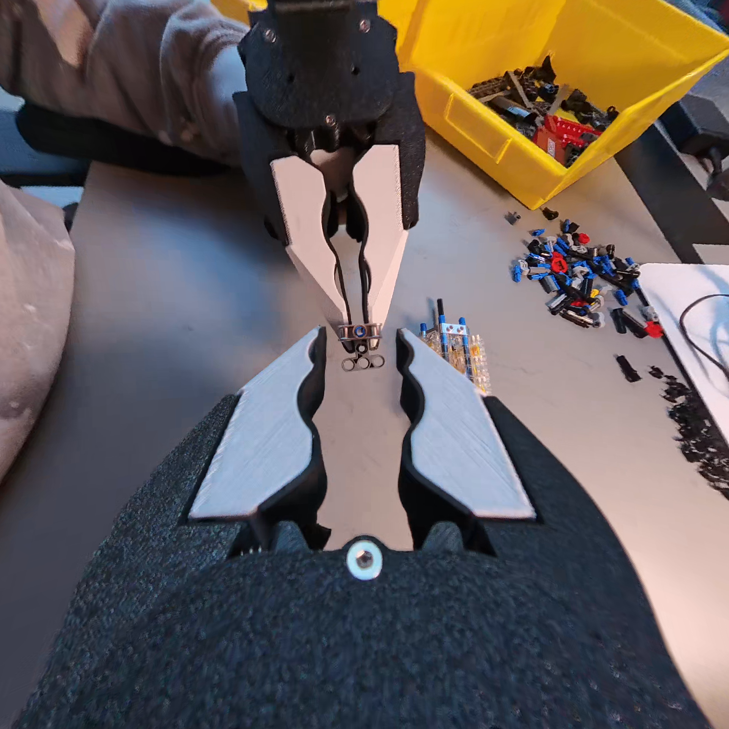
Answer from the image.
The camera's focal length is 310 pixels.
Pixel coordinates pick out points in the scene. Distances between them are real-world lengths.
Determine the distance from pixel <447, 364> to pixel <76, 295>. Tell me briefly.
Around 255mm, point to point.
If I'm looking through this camera, how far away is pixel <459, 527>? Tell me briefly.
About 64mm from the camera.
Verify: pixel <624, 251> has smaller depth from the camera than pixel <76, 295>. Return a boolean.
false
What distance is pixel <447, 364> from the camera at? Tell me briefly.
I'd say 109mm.
